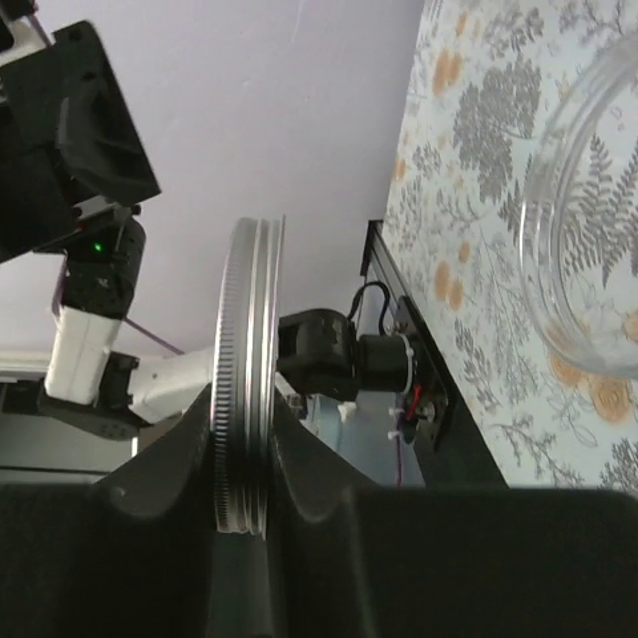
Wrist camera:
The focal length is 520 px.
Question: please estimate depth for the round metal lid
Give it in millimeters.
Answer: 106 mm

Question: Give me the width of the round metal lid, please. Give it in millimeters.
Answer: 12 mm

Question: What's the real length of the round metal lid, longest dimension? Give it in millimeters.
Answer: 70 mm

